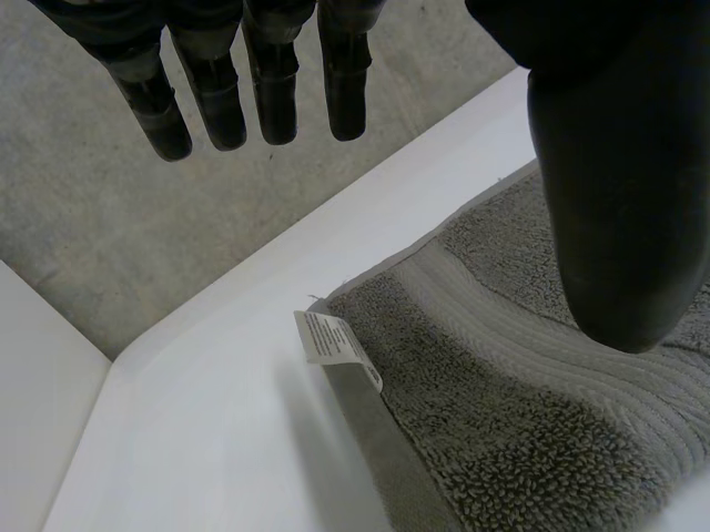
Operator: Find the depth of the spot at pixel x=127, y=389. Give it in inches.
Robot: 18.9 in
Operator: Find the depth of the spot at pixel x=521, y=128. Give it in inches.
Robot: 18.3 in
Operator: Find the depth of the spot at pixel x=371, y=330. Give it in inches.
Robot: 11.9 in
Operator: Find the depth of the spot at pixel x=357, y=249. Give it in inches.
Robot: 17.2 in
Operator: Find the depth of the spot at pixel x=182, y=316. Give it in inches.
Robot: 23.0 in
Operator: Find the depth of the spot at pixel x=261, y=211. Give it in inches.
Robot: 25.2 in
